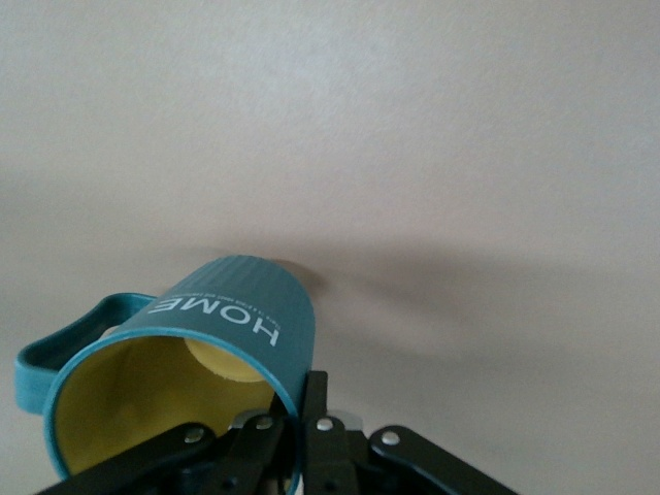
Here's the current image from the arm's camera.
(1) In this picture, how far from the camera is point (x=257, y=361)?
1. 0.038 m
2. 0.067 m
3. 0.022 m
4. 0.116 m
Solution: 4
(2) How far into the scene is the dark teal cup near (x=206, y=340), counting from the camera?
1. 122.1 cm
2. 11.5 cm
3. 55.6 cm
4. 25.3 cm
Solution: 2
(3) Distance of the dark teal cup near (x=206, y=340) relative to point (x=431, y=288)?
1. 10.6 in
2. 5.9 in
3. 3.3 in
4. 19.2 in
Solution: 2
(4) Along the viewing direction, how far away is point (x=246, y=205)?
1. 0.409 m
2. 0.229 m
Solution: 2
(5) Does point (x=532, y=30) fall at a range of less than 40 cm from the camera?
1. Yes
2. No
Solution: 1
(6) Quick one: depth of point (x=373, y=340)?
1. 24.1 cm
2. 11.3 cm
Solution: 1
